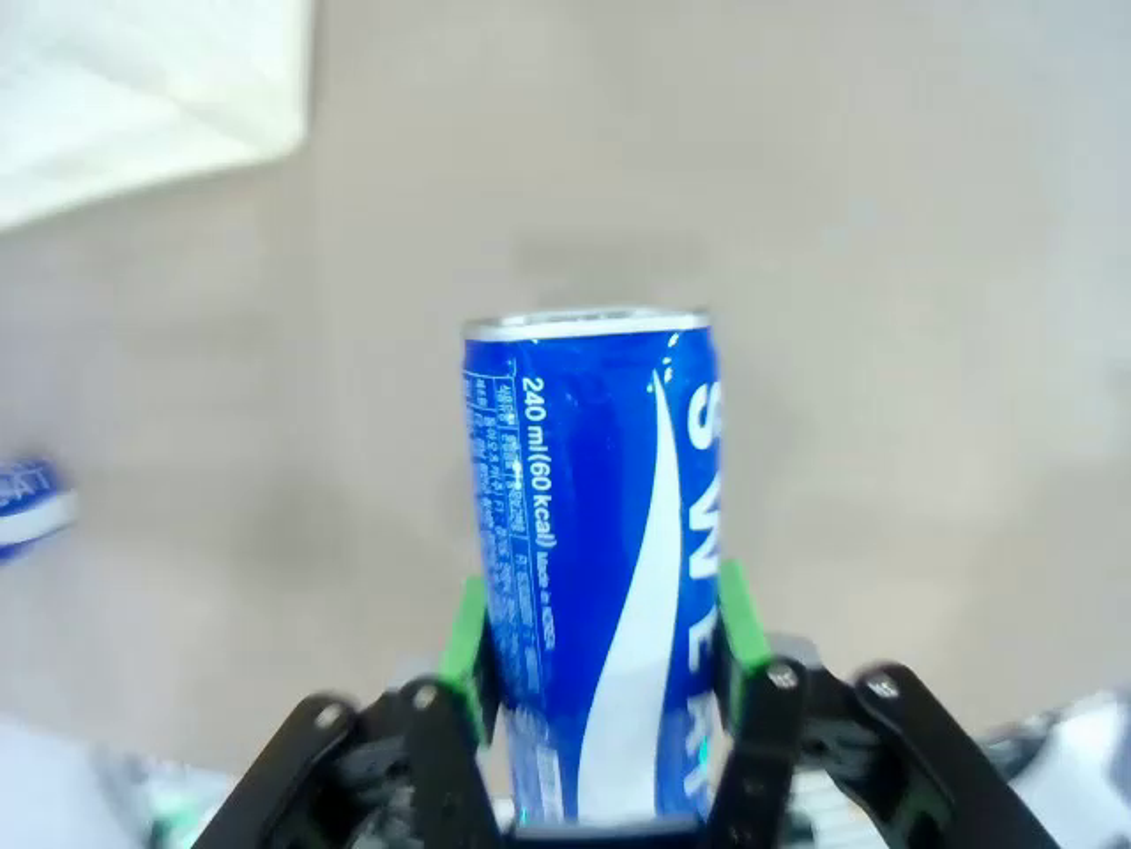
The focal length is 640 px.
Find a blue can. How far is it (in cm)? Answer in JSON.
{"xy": [594, 405], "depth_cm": 10.5}
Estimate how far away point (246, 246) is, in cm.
26.2
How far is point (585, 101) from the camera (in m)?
0.253
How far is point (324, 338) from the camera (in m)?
0.273
